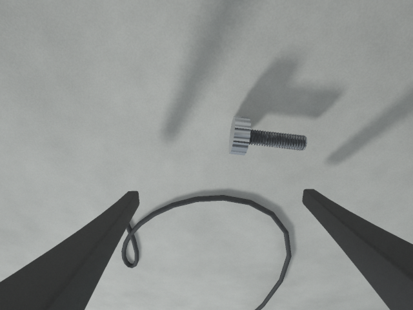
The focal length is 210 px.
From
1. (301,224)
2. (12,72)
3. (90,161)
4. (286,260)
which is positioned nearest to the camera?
(12,72)

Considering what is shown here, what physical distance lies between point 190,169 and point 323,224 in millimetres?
77

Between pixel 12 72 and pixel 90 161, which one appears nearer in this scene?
pixel 12 72

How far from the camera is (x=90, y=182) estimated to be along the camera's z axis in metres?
0.14

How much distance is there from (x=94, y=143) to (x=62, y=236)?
113 mm

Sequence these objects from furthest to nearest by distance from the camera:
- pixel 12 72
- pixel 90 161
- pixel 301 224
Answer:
pixel 301 224 → pixel 90 161 → pixel 12 72

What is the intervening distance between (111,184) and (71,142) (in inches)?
1.43

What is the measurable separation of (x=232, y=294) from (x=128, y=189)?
171mm

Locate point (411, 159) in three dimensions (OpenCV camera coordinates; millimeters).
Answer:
(115, 3, 119)

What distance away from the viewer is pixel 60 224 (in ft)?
0.57

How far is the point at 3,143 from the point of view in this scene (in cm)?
12.9

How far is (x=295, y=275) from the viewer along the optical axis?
0.651 ft

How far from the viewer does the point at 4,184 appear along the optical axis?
0.15m

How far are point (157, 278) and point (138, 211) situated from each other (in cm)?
10.4

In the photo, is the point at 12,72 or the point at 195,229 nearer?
the point at 12,72

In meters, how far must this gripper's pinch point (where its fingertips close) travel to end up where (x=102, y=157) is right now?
0.08

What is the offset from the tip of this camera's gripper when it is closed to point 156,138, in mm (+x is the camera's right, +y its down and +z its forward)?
(-37, -34, -4)

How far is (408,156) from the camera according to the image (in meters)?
0.12

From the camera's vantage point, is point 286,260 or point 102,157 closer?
point 102,157

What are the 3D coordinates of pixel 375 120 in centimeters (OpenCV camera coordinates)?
(8.5, -1.7, 10.7)

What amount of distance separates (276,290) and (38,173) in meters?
0.24

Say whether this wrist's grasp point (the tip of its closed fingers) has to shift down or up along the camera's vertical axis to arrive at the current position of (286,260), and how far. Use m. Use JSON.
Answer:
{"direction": "down", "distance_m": 0.065}

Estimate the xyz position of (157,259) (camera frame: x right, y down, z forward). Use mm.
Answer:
(-45, 97, 197)

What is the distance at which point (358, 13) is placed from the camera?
8.3cm

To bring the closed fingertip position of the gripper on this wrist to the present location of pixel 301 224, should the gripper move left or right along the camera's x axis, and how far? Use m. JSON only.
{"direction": "right", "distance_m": 0.061}

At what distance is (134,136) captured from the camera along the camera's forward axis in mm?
121

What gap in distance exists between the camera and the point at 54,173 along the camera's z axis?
0.14 meters
